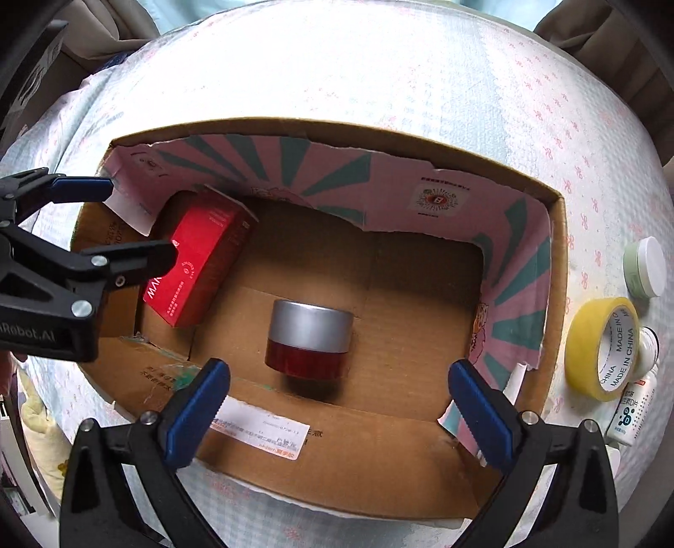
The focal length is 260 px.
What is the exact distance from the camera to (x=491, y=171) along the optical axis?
0.093 meters

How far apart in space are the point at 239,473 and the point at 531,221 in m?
0.191

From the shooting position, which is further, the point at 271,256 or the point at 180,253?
the point at 271,256

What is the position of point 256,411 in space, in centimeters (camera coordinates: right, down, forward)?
(-5.0, 7.6, 14.1)

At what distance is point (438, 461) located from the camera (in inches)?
4.64

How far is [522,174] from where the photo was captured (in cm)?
8.7

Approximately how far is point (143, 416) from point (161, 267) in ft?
0.228

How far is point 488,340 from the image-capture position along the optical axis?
13.8 centimetres

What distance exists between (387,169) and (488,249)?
100mm

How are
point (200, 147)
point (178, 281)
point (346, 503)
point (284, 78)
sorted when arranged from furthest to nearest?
1. point (284, 78)
2. point (178, 281)
3. point (200, 147)
4. point (346, 503)

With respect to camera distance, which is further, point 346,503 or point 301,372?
point 301,372

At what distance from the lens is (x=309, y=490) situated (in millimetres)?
90

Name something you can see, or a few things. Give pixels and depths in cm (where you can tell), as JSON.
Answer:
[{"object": "carton", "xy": [198, 270], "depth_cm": 16.1}, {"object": "jar", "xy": [310, 342], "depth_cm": 14.1}, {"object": "yellow tape roll", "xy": [603, 350]}]

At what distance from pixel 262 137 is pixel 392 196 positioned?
0.077 metres

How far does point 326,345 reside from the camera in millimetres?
143

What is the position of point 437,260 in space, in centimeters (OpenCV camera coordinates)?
(7.3, -2.0, 18.0)

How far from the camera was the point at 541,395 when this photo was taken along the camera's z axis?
0.262ft

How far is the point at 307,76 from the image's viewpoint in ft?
0.703
